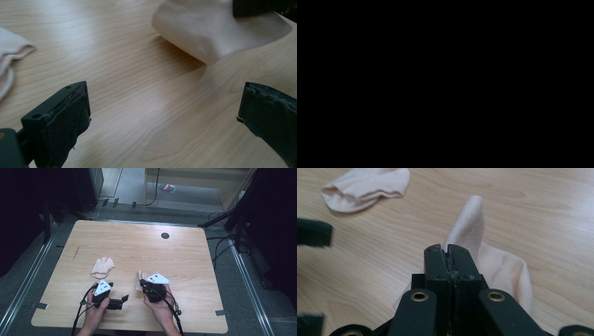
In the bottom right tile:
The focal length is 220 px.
The spot at pixel [544, 233] sits 23 centimetres from the camera.
From the lens, the peach sock at [502, 268] is about 20 centimetres away.
The camera depth at the spot at pixel [325, 335] is 17 centimetres.
As for the spot at pixel [493, 275] and the spot at pixel [407, 307], the farther away is the spot at pixel [493, 275].
The spot at pixel [444, 206] and the peach sock at [502, 268] sit about 11 centimetres from each other.
The spot at pixel [407, 307] and the spot at pixel [574, 301] sit about 17 centimetres from each other.
